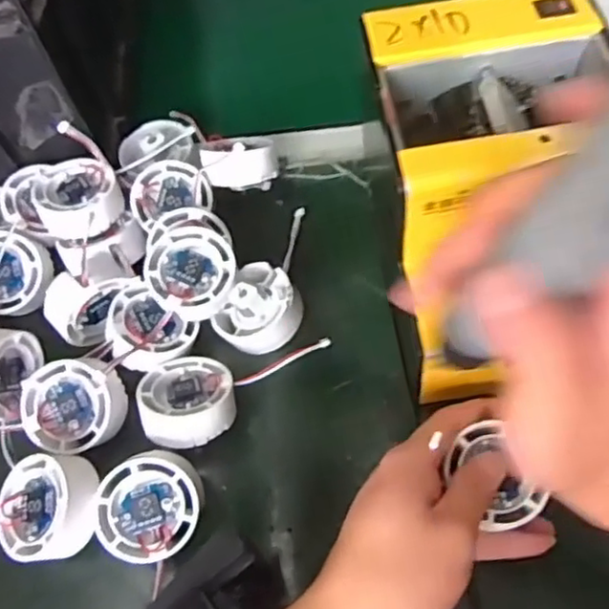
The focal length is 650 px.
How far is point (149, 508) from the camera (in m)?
0.346
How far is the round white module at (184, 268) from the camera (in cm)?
41.2
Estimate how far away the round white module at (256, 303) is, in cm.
41.1
